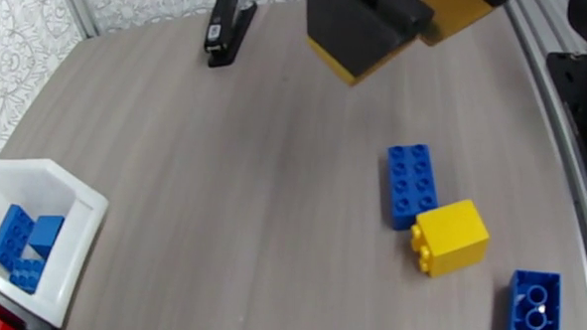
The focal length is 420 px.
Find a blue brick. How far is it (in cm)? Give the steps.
Pixel: (411, 179)
Opposite edges: (390, 188), (434, 185)
Span in pixels = √((434 - 390)² + (188 - 185)²) = 44 px
Physical span ≈ 3.1 cm
Distance from the camera = focal length · physical span / span in pixels = 420 · 3.1 / 44 = 29.6 cm
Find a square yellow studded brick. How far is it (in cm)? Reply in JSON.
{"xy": [450, 234], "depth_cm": 25.0}
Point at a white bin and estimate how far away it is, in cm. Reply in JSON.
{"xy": [39, 185], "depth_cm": 28.6}
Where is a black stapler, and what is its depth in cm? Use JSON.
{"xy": [231, 18], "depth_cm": 45.3}
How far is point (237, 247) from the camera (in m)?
0.295
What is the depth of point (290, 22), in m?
0.493
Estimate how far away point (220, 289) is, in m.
0.273
